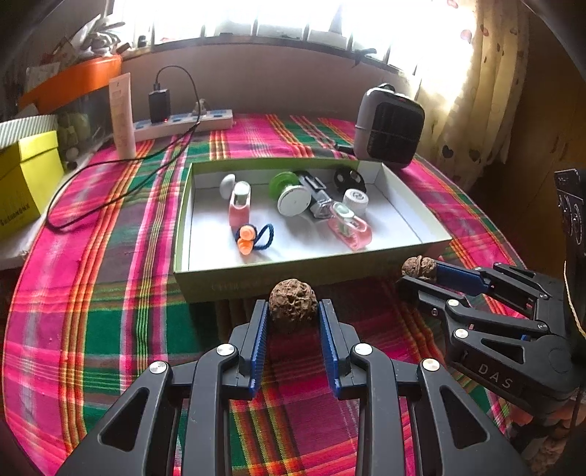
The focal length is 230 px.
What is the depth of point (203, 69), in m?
0.41
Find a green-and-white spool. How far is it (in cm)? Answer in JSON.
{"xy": [291, 194], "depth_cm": 20.1}
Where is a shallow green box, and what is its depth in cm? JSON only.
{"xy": [234, 284], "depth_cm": 14.0}
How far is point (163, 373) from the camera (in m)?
0.06
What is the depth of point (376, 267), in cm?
17.3
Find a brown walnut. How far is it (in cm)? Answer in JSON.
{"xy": [293, 300], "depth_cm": 11.1}
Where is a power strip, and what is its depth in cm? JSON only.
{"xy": [183, 123], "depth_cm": 34.4}
